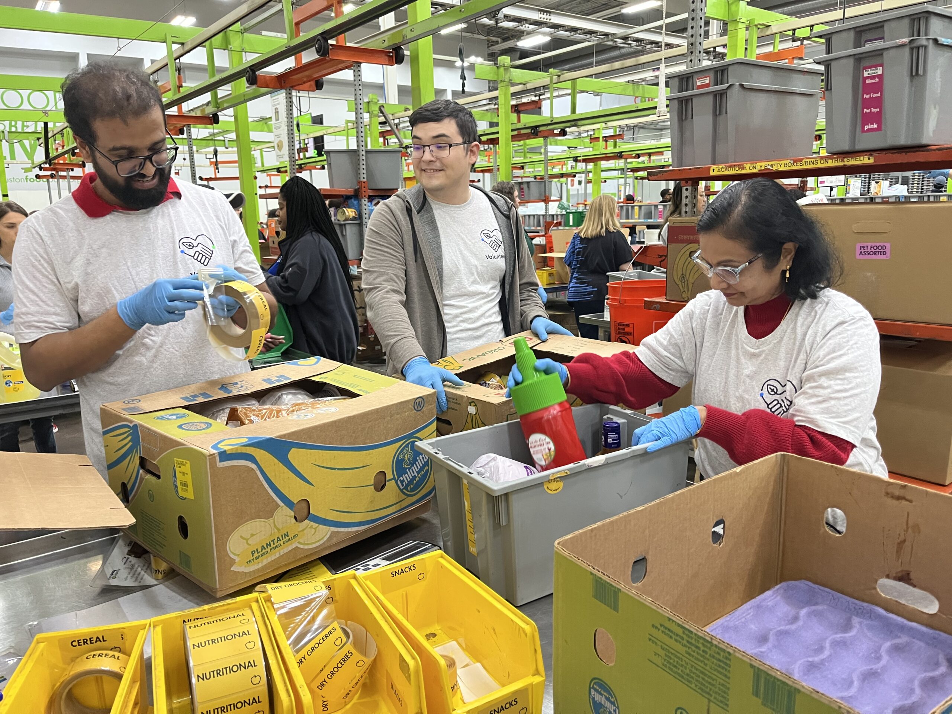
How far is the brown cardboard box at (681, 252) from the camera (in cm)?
272.9
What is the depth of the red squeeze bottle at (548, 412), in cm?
139.3
